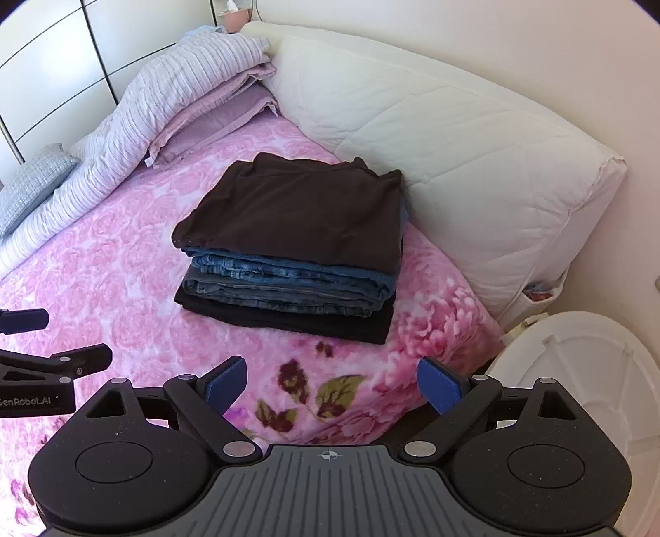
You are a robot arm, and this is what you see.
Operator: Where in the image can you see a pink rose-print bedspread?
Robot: (103, 269)
